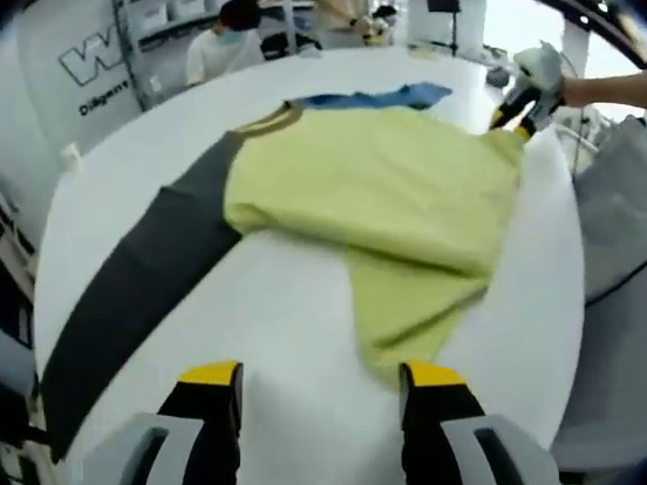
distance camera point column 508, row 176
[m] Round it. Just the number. 0.25
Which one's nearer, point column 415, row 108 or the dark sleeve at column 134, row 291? dark sleeve at column 134, row 291
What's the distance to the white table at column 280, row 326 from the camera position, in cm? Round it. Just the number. 15
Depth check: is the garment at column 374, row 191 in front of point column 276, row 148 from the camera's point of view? Yep.
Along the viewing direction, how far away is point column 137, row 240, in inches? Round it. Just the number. 8
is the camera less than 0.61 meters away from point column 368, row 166 Yep.
